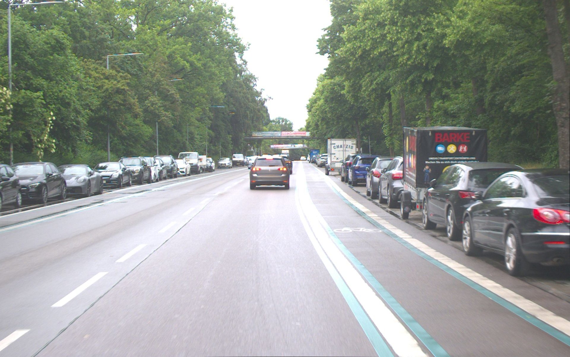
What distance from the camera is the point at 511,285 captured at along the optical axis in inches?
488

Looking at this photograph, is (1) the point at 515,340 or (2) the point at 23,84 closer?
(1) the point at 515,340

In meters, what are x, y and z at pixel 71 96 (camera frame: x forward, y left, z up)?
(46.79, 9.76, 3.59)

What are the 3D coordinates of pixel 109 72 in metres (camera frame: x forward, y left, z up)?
(64.47, 11.01, 6.41)

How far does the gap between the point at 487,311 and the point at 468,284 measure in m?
2.09

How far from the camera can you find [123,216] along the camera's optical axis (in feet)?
85.7

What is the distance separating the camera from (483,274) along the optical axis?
44.0 feet

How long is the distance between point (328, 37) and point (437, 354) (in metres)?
49.0

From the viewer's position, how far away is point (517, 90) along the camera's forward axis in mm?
50897

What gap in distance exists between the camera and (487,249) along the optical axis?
15.8m

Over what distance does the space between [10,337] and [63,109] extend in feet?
128

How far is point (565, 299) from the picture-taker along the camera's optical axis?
11.3 m

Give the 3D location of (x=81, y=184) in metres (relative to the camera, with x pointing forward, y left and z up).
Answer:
(39.67, 7.85, -0.38)

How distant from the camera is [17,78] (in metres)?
44.0

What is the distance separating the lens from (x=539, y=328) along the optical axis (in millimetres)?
9244

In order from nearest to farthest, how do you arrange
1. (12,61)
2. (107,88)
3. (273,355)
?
(273,355) → (12,61) → (107,88)

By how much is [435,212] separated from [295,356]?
45.4 ft

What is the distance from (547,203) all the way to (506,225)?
1315mm

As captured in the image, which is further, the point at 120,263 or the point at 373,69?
the point at 373,69

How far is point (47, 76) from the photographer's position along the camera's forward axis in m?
46.4

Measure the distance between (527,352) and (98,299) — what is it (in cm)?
483

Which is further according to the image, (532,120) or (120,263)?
(532,120)

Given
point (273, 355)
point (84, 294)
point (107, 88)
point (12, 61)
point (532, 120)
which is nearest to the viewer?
point (273, 355)
